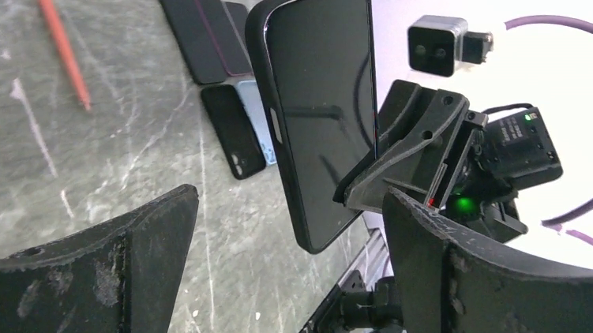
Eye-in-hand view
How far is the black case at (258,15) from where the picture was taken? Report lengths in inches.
5.5 in.
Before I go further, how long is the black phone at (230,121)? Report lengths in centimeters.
15.2 cm.
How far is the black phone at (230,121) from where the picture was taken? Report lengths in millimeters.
539 mm.
